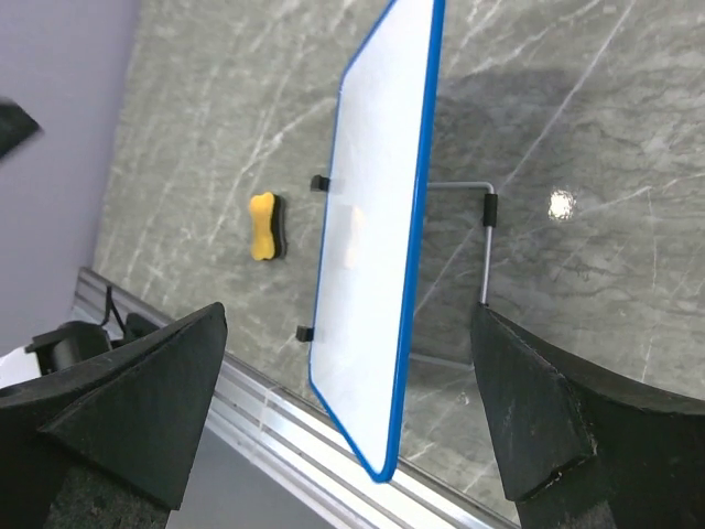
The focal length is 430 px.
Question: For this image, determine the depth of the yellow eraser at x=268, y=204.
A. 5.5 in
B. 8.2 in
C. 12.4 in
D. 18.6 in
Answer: D.

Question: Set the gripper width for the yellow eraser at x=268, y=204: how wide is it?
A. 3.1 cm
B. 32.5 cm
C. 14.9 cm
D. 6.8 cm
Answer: A.

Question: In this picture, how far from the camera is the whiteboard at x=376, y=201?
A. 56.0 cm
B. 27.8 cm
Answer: B.

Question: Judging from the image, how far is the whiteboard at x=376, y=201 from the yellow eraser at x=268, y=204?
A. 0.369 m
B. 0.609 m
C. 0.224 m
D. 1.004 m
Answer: C.

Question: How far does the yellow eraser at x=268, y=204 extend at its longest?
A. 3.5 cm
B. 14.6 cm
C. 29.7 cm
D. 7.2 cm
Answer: D.

